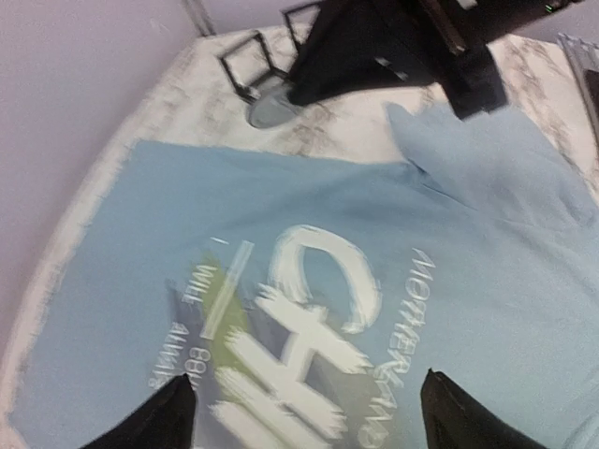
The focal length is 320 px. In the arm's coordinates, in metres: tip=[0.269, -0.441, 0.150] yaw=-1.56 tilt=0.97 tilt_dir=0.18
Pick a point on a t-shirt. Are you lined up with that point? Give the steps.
T-shirt: pixel (306, 285)
Where the gripper would land if lowered straight down: (353, 393)
Offset right in the image ~ -0.034 m
Offset up in the image ~ 0.087 m
Image right, in the arm's axes = (cos(yaw), sin(yaw)) = (cos(-1.56), sin(-1.56)) = (0.011, -1.000)
Image up, in the arm's axes = (-sin(yaw), cos(yaw)) = (1.000, 0.011)
Move = offset right * image right + offset up * image up = -0.034 * (0.011, -1.000) + 0.087 * (1.000, 0.011) = (0.087, 0.035) m
Goal = tip + move = (0.269, -0.441) + (0.087, 0.035) = (0.356, -0.406) m
Length of the move = sqrt(0.087**2 + 0.035**2) = 0.094 m
Lined up (within 0.02 m)? 0.094 >= 0.02, so no
